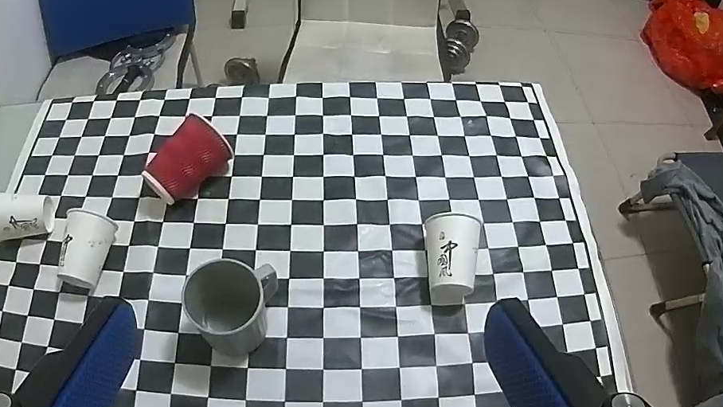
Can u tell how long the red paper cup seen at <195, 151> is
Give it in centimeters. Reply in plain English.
Approximately 12 cm.
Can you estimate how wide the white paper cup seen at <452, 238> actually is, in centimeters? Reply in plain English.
roughly 6 cm
